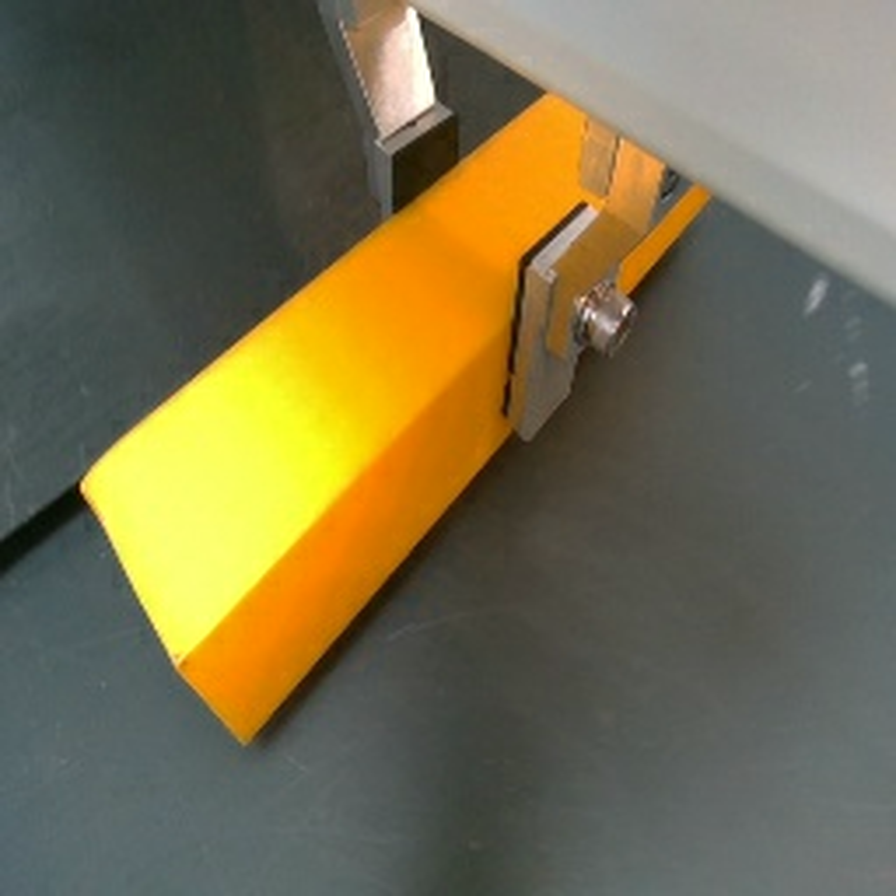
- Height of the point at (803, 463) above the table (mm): 0
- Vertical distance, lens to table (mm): 127
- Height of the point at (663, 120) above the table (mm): 95
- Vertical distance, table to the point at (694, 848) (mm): 0
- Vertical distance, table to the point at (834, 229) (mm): 94
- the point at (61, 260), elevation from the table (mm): 39
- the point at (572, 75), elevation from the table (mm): 95
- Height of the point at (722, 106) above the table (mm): 98
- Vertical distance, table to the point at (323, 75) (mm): 43
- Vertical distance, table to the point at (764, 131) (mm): 98
